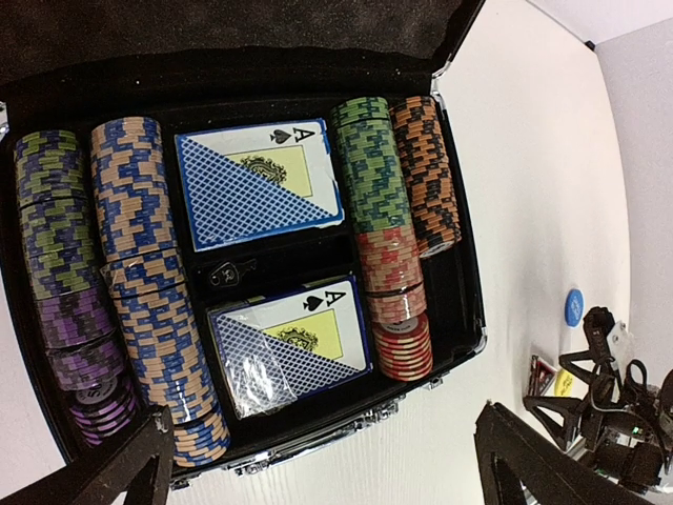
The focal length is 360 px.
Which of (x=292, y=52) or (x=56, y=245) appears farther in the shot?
(x=292, y=52)

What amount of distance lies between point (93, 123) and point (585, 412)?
45.2cm

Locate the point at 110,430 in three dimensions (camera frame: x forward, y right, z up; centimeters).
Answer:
(14.0, -10.8, -9.2)

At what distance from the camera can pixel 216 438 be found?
0.533ft

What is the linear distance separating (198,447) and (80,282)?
0.100 meters

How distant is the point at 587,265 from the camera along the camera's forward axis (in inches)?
16.37

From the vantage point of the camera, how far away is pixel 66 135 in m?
0.137

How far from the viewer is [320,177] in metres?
0.210

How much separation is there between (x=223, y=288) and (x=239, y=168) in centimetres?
6.9

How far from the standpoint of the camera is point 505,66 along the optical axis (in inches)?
13.79

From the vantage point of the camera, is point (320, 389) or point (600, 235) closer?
point (320, 389)

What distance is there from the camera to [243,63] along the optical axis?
180 mm

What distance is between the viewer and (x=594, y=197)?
43.7cm

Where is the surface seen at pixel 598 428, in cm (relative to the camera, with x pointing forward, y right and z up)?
(25.1, 26.9, -18.0)

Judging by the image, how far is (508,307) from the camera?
1.074 feet

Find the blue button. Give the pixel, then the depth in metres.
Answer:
(573, 305), 0.388 metres

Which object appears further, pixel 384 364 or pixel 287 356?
pixel 384 364

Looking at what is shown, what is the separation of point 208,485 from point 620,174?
0.770m
